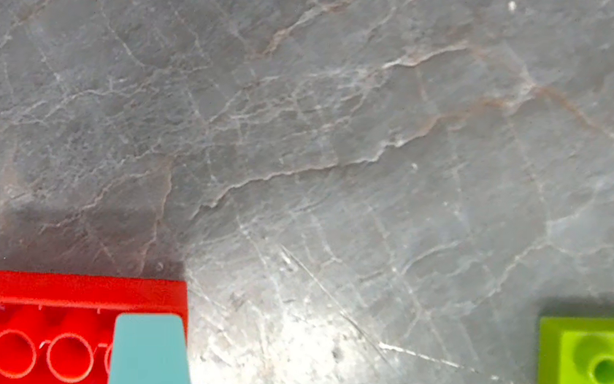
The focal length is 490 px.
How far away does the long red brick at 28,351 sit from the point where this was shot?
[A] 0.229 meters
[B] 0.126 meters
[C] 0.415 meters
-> B
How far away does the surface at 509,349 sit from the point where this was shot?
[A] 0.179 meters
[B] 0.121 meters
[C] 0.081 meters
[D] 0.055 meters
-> A
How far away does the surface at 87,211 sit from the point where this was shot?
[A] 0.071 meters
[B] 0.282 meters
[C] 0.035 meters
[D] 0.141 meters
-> D
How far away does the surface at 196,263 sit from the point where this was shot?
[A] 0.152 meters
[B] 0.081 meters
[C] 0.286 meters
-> A
